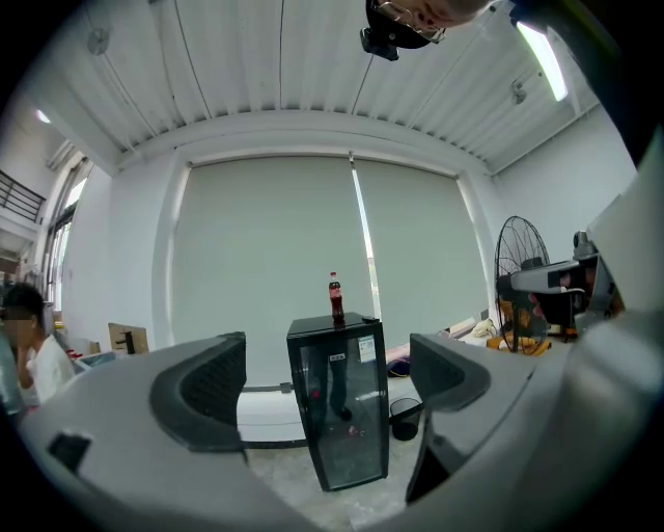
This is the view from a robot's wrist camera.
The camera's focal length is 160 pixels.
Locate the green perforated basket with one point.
not visible
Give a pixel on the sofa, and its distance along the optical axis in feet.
can't see any sofa
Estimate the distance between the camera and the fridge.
approx. 1.7 feet
